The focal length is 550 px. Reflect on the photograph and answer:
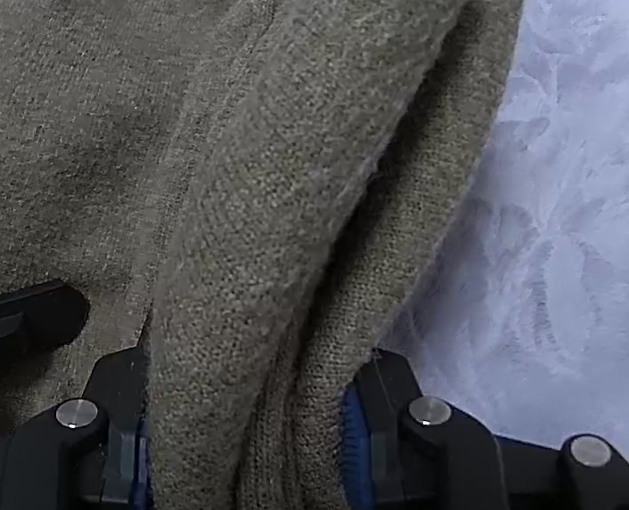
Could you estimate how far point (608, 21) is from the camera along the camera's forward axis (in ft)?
0.589

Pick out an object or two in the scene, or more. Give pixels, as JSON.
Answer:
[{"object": "sweater", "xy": [173, 142]}]

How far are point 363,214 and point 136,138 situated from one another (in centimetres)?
9.4

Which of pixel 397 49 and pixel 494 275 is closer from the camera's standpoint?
pixel 397 49

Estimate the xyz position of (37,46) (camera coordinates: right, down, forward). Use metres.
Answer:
(-0.091, -0.068, 0.155)

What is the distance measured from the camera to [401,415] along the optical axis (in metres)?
0.087

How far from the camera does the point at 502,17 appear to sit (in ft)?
0.338

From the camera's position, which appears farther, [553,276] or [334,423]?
[553,276]

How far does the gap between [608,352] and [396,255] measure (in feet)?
0.313

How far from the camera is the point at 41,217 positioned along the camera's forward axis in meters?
0.147

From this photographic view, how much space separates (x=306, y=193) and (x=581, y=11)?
172 mm

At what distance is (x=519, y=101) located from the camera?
177 mm

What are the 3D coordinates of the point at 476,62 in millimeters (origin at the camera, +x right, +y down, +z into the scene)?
(32, -36, 99)

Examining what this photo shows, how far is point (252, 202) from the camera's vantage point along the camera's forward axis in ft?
0.275

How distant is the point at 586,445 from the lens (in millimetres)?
77

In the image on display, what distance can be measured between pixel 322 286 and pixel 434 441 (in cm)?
3.3

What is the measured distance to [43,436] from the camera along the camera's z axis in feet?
0.242

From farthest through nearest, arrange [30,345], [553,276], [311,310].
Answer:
[553,276] > [30,345] > [311,310]
